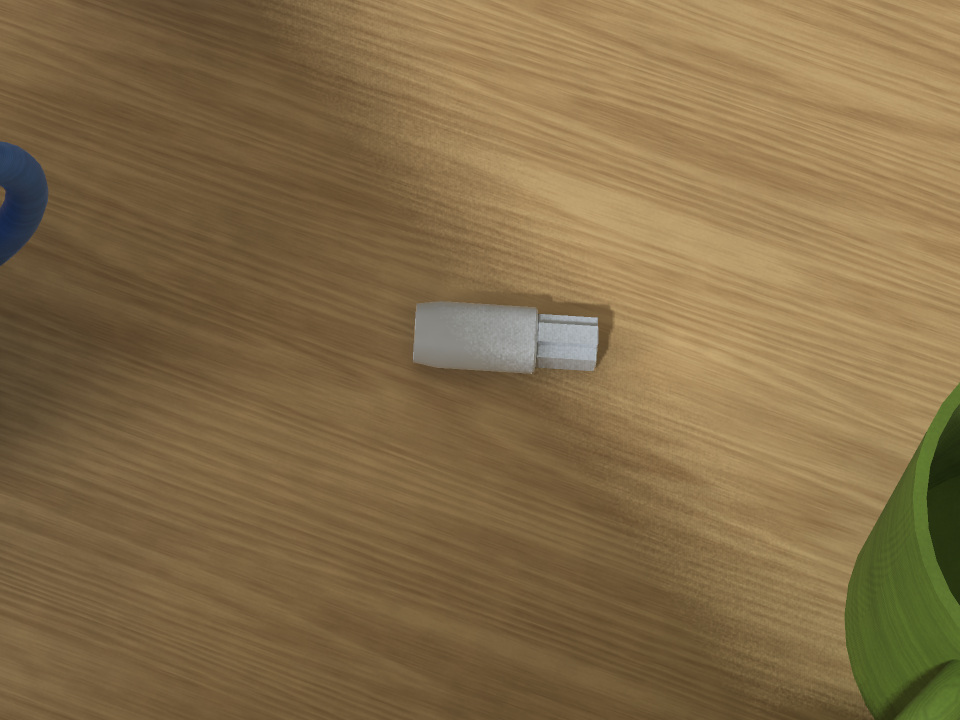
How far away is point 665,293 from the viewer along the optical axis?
71.7 cm

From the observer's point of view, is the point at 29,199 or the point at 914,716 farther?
the point at 29,199

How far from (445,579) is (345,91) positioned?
13.5 centimetres

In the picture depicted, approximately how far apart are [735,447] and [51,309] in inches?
6.79

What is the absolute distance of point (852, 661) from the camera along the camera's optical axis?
0.679 m

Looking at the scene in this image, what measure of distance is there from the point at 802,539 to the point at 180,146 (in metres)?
0.186

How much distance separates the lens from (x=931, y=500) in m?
0.695

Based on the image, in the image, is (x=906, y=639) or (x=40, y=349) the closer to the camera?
(x=906, y=639)

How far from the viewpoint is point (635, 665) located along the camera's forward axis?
2.225 ft

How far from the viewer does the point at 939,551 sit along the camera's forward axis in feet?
2.264

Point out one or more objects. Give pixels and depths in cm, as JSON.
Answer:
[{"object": "plug", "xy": [502, 338], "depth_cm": 69.7}]

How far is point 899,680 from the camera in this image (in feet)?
2.127

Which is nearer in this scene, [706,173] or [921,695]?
[921,695]

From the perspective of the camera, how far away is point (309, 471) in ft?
2.271

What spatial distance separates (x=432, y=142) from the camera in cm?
73.0

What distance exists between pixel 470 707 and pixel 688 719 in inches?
2.04

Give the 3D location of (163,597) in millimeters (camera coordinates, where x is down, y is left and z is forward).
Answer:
(56, 75, 677)

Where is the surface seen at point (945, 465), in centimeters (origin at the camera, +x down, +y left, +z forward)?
(2.5, -11.1, 68.2)
